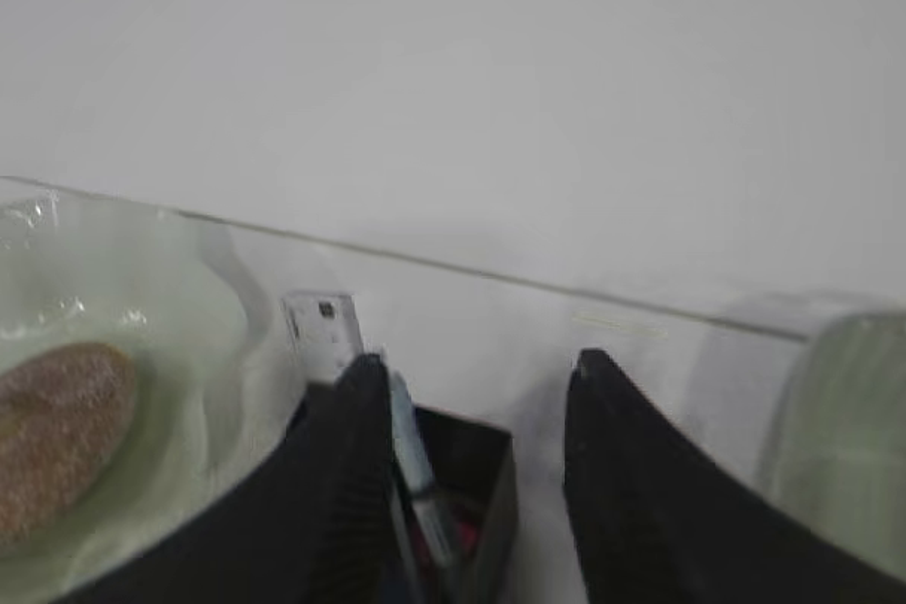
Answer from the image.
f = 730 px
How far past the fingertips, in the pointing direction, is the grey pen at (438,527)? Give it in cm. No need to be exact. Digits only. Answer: 8
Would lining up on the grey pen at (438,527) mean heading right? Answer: no
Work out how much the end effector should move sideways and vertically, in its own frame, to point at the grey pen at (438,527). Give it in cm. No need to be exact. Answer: left 1, down 12
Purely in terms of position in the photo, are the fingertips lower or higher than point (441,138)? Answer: lower
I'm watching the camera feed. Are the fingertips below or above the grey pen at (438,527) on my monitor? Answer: above
